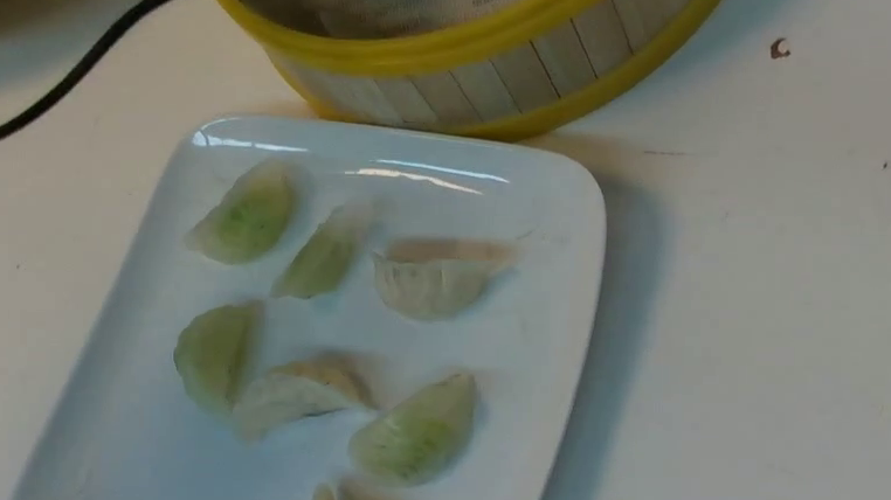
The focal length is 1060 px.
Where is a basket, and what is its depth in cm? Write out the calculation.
Location: (478, 41)
Edge pixels: (243, 28), (696, 28)
Size in the image = 696 - 243 = 453 px
True size ~ 19.6 cm
Depth = focal length * true size / size in the image = 1060 * 19.6 / 453 = 45.9 cm
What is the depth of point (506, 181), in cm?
45.3
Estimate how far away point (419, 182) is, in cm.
47.5
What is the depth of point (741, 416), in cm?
39.1
